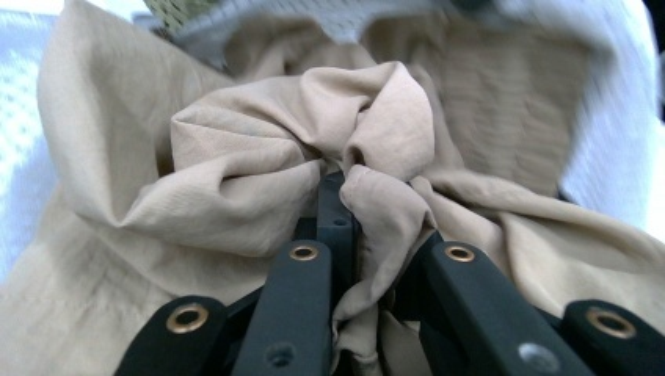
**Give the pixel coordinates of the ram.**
not visible

